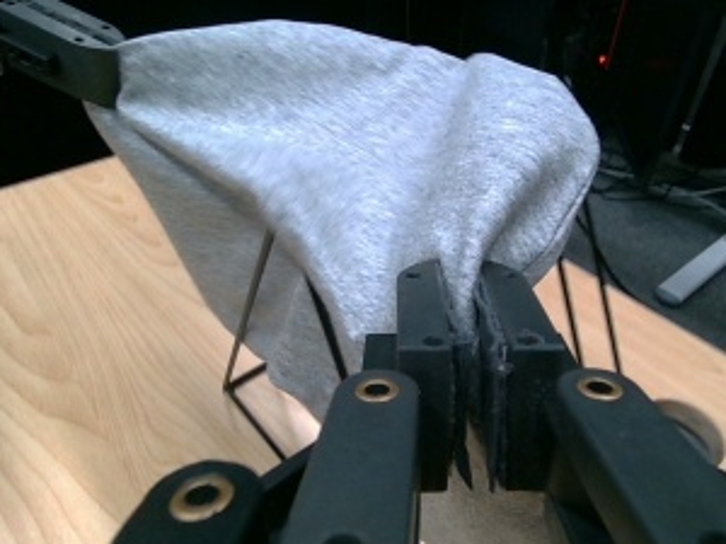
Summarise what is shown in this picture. A black robot gripper holds a piece of grey fabric draped over a thin dark wire frame on a table, with another black gripper-like part at the upper left.
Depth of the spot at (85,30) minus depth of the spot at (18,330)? Close to -178 mm.
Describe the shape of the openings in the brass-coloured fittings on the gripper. Round
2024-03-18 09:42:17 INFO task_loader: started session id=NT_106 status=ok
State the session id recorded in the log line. NT_106
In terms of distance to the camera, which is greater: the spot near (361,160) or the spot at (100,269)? the spot at (100,269)
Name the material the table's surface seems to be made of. Wood or wood-effect laminate
